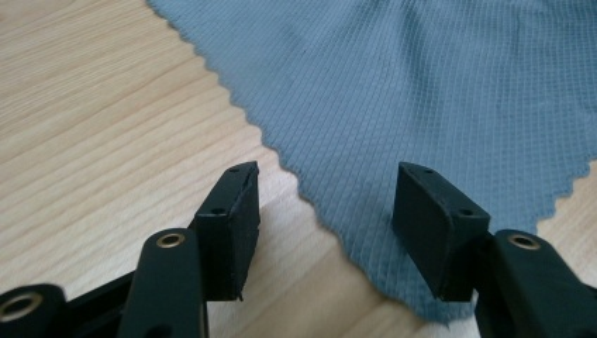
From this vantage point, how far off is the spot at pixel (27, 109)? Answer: 136 mm
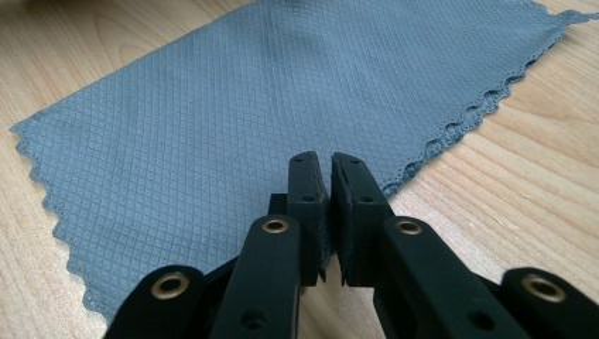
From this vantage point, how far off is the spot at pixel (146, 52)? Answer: 150 mm
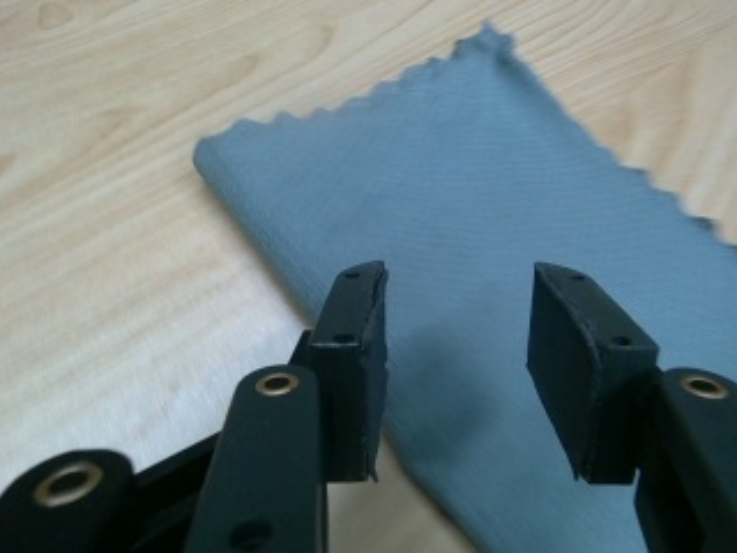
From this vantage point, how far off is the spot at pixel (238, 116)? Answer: 170 mm
